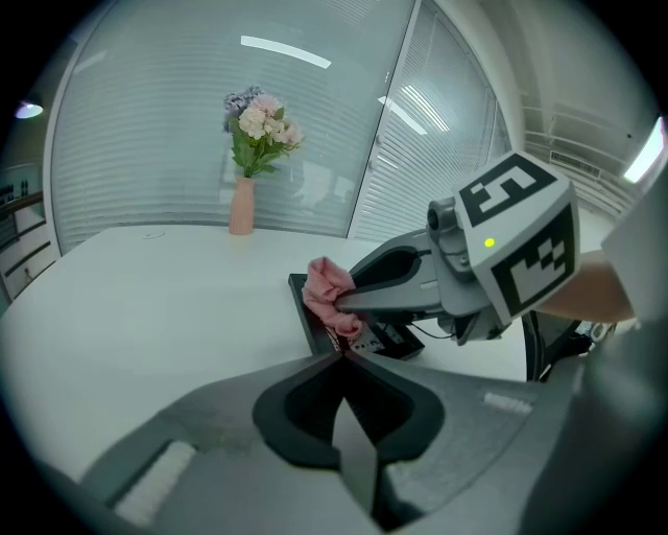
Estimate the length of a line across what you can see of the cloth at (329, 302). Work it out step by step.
Real size ≈ 5.0 cm
Opposite edges: (316, 315), (352, 281)
Size in pixels = √((352 - 316)² + (315 - 281)²) = 50 px
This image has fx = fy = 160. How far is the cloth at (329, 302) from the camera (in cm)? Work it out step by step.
Distance from the camera = focal length × real size / size in pixels = 160 × 5.0 / 50 = 16.0 cm
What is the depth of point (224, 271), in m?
0.192
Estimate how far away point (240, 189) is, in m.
0.286
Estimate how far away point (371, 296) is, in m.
0.129
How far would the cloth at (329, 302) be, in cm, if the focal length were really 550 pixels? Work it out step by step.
Distance from the camera = focal length × real size / size in pixels = 550 × 5.0 / 50 = 55.0 cm
